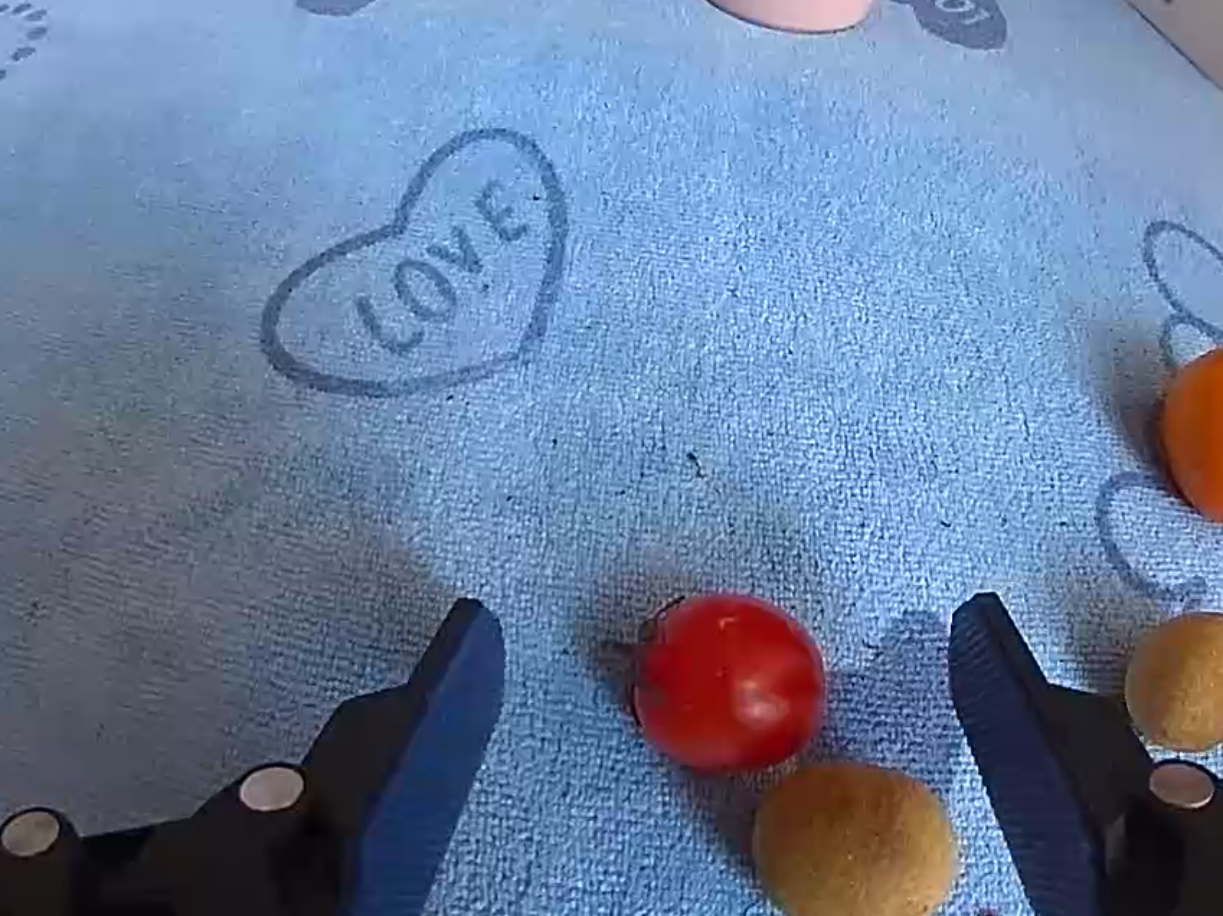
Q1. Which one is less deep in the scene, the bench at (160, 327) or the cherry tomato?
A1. cherry tomato

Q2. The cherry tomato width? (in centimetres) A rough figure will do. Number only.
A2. 3

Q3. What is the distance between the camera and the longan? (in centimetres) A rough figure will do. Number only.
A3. 10

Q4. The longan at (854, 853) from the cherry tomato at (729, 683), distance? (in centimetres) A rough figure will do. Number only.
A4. 3

